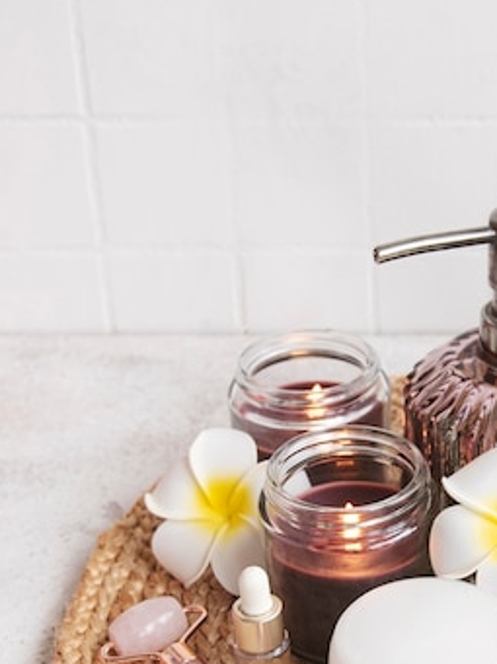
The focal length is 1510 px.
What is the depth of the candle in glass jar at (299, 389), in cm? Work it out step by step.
Edges: (228, 396), (389, 396)
True size ≈ 10.3 cm
Apparent size = 389 - 228 = 161 px
Distance = focal length * true size / apparent size = 1510 * 10.3 / 161 = 96.6 cm
